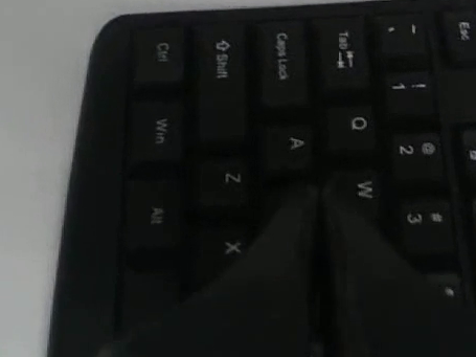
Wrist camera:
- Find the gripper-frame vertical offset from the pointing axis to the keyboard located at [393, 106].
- 0.8 inches up
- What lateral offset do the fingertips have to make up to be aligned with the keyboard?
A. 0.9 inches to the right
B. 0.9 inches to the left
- A
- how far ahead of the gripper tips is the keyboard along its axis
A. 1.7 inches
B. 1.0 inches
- A
